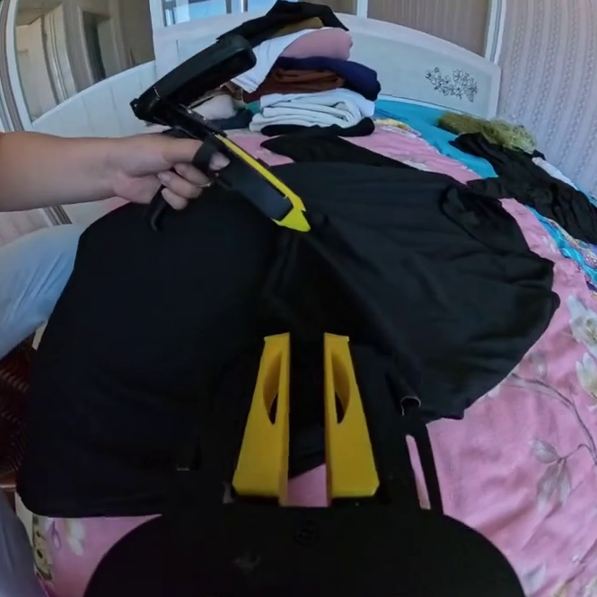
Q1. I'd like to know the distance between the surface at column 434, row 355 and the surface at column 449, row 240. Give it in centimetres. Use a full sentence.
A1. A string stretched from the surface at column 434, row 355 to the surface at column 449, row 240 would measure 18.3 cm.

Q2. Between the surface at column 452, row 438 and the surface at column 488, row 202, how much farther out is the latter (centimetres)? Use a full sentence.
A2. Along the optical axis, the surface at column 488, row 202 is offset behind the surface at column 452, row 438 by 17.5 cm.

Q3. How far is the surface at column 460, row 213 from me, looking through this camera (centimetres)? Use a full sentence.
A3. Seen from the camera, the surface at column 460, row 213 lies at a depth of 32.6 cm.

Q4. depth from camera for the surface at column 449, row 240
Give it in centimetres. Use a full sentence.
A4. The camera sees the surface at column 449, row 240 at a depth of 29.7 cm.

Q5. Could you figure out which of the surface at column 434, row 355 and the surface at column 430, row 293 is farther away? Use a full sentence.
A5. When the surface at column 434, row 355 and the surface at column 430, row 293 are compared by camera distance, the farther is the surface at column 430, row 293.

